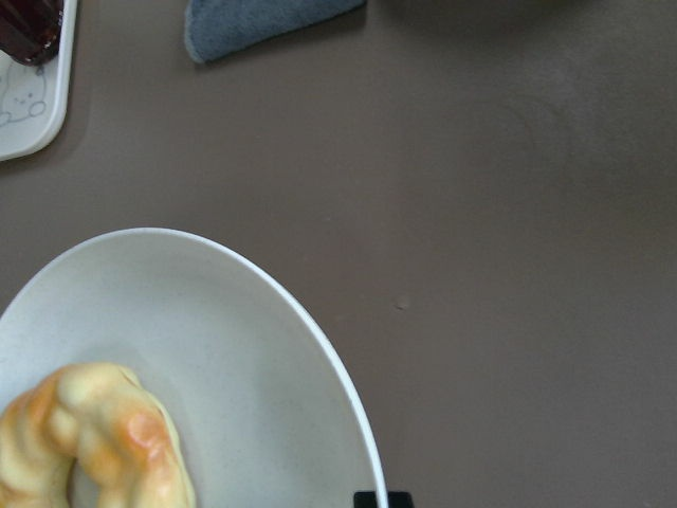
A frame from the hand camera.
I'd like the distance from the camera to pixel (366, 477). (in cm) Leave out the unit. 15.4
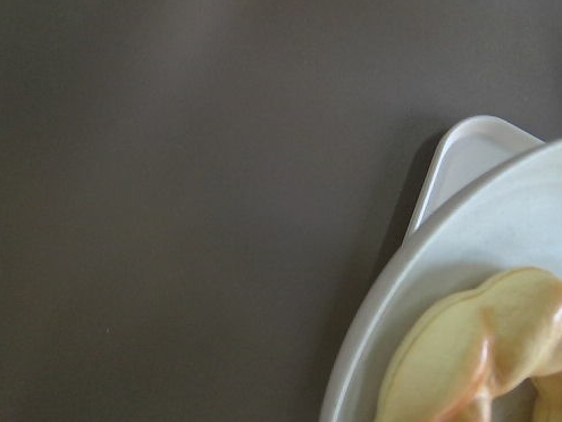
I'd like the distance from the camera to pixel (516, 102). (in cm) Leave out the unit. 35.1
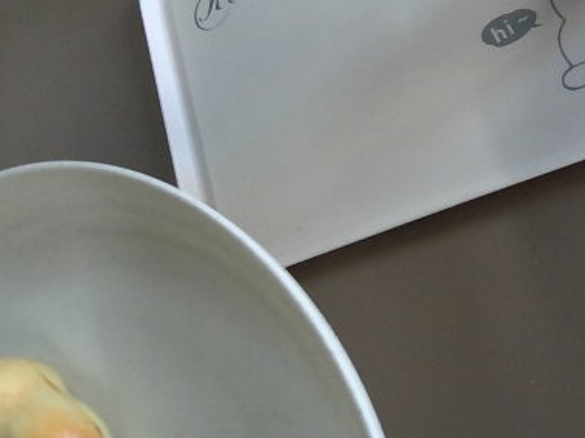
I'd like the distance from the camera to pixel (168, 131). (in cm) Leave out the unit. 43.0
